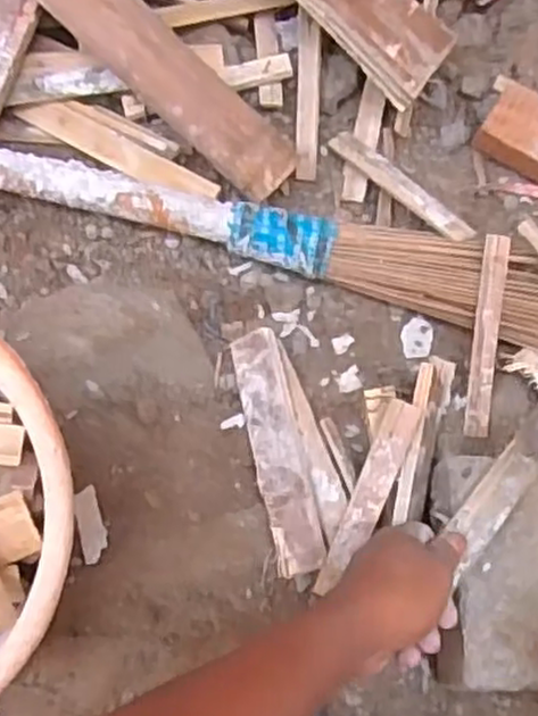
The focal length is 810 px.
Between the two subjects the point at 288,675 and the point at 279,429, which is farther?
the point at 279,429

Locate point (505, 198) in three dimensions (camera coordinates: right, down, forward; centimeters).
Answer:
(21.9, -14.6, 76.1)

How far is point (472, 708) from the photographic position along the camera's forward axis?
0.628 meters

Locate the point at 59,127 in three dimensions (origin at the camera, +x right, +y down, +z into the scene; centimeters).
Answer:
(-18.6, -20.3, 75.0)

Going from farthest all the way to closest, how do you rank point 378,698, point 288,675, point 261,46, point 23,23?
1. point 261,46
2. point 23,23
3. point 378,698
4. point 288,675

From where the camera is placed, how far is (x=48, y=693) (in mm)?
616

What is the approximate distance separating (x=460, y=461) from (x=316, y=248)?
21.8cm

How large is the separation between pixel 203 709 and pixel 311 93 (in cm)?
57.1

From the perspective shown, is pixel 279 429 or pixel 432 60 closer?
pixel 279 429

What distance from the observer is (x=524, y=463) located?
584 millimetres

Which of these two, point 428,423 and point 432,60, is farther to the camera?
point 432,60

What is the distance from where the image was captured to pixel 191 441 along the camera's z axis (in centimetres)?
66.8

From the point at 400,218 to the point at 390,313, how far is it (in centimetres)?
8.8

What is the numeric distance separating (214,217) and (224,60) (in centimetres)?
16.4

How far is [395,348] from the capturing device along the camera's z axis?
703 mm

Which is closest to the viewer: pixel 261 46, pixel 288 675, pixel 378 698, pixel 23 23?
pixel 288 675

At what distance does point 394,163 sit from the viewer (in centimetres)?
76.8

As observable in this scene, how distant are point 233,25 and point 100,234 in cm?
23.7

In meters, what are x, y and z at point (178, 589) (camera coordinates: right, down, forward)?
(-0.072, 0.184, 0.634)

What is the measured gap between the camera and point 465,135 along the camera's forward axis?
0.772m

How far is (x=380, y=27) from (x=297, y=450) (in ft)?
1.216

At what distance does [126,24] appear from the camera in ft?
2.195

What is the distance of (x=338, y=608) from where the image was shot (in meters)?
0.429
